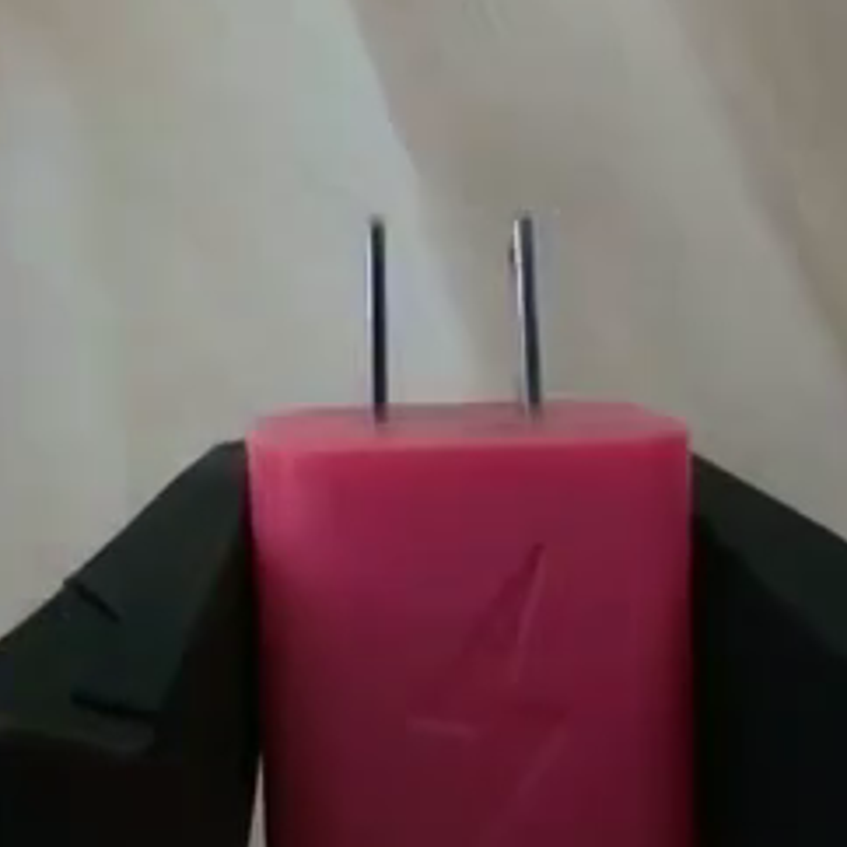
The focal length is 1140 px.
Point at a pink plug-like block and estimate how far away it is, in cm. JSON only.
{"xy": [470, 526], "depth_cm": 7.5}
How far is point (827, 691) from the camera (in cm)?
6.6
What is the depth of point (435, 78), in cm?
15.2
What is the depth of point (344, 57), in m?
0.154
